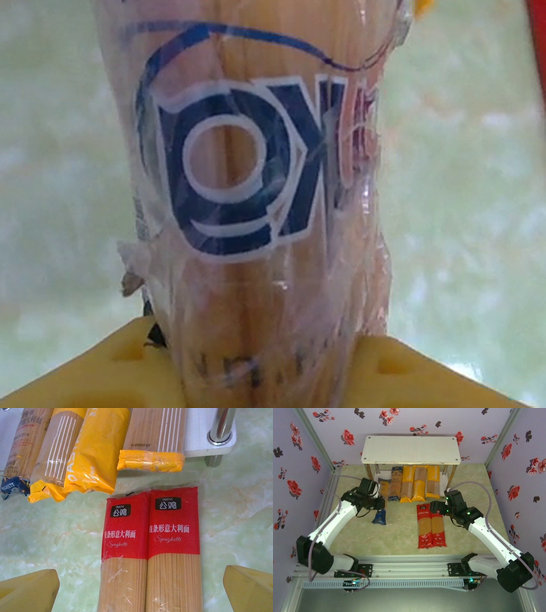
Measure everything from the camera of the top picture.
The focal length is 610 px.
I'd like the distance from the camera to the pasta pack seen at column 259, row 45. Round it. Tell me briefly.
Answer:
Maybe 0.06 m.
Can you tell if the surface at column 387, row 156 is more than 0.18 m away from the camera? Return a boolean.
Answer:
true
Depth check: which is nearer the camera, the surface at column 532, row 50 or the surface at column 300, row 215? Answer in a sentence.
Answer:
The closer one is the surface at column 300, row 215.
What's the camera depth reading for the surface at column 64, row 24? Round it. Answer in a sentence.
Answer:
I'd say 0.25 m.
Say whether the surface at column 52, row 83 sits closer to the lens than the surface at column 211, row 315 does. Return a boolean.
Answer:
false
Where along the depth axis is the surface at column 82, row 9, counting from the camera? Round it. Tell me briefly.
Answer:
Depth: 0.25 m.
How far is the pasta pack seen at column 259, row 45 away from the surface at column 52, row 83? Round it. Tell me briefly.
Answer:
0.21 m
